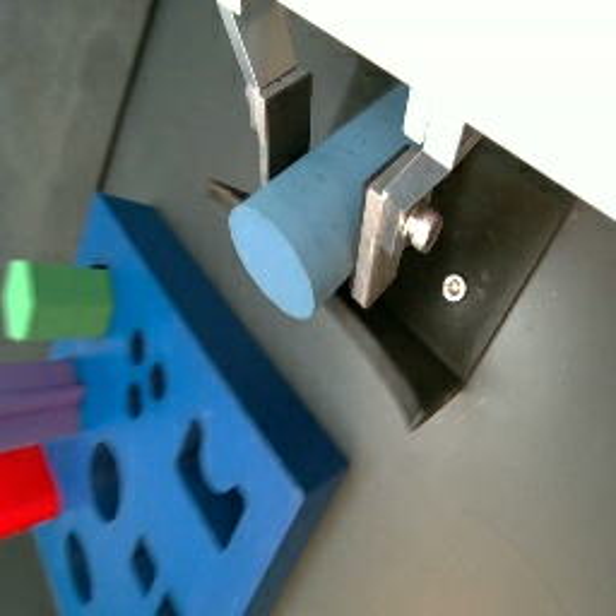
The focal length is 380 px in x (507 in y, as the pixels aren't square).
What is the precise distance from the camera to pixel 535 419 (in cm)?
16.5

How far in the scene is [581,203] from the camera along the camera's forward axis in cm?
15.7

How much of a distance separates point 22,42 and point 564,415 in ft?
1.388

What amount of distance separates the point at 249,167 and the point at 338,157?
131 mm

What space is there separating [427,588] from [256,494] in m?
0.094

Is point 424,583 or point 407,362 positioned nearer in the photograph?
point 407,362

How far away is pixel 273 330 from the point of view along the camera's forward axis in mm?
247

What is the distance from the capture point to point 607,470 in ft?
0.495

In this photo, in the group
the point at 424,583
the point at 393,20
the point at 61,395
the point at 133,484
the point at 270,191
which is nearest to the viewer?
the point at 393,20

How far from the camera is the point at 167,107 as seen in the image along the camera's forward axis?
0.310 metres

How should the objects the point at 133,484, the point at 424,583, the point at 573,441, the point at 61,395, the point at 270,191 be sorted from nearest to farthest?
1. the point at 270,191
2. the point at 573,441
3. the point at 424,583
4. the point at 133,484
5. the point at 61,395

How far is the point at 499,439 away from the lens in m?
0.173

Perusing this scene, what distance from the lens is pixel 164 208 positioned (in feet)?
1.019

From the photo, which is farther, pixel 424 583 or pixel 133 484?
pixel 133 484

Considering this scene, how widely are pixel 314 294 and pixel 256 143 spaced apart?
0.515ft

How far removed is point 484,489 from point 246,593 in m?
0.124

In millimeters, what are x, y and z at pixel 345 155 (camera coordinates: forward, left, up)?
(144, -17, 45)

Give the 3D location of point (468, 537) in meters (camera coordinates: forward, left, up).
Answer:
(0.180, -0.080, -0.082)

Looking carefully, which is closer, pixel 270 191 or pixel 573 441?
pixel 270 191

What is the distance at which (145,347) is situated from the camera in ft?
0.855

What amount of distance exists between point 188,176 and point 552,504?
0.905 ft

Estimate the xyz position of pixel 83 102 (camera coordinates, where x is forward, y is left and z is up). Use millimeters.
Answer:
(330, 192, 138)

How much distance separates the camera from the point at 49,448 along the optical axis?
12.40 inches
